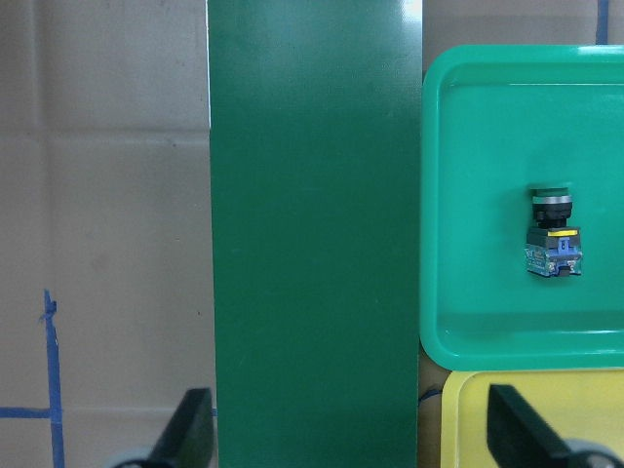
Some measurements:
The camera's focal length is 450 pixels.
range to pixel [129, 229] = 15.4 inches
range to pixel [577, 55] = 13.9 inches
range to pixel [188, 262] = 15.5 inches
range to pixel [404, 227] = 12.7 inches
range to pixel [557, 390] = 16.1 inches
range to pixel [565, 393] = 16.1 inches
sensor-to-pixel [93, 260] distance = 15.5 inches
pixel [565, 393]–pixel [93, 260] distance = 17.3 inches
